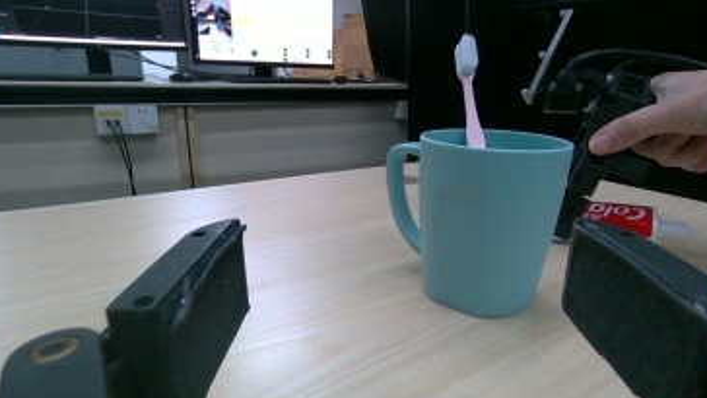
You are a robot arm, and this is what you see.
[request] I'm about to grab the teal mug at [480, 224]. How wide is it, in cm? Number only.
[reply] 10.7
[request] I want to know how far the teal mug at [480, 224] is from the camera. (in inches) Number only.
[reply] 8.9
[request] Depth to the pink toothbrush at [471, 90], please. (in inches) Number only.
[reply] 11.5
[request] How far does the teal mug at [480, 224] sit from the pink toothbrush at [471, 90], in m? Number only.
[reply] 0.114
